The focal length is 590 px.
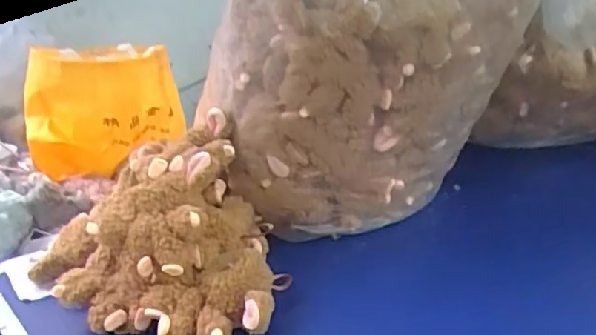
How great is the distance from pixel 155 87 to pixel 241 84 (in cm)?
29.6

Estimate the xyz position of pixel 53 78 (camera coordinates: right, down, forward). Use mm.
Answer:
(-344, -126, 831)

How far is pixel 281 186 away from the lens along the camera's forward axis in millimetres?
641

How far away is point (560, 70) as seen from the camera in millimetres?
748

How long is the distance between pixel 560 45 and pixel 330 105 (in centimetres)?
33.4

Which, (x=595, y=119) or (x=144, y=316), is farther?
(x=595, y=119)

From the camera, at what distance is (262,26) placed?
1.940ft

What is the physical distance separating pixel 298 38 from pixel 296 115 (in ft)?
0.255

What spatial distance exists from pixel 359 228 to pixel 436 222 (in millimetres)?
106

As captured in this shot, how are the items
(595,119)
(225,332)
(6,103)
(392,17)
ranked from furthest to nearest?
1. (6,103)
2. (595,119)
3. (392,17)
4. (225,332)

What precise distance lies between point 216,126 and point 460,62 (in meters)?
0.266

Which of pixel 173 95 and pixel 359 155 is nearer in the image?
pixel 359 155

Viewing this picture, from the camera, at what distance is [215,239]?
1.898 ft

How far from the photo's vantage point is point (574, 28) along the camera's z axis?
70.7cm

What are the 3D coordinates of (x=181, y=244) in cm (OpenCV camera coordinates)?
(-10.5, 7.0, 53.6)

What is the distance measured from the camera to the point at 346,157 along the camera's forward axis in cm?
61.5

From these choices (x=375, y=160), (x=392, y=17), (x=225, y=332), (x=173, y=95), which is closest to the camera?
(x=225, y=332)

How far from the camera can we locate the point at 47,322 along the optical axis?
0.585 meters

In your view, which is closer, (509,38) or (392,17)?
(392,17)

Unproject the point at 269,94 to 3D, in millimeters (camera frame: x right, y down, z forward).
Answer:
(-29, -74, 602)

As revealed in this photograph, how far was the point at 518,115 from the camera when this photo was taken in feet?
2.604

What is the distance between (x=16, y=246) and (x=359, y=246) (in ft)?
1.425

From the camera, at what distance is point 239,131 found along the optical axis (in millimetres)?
642
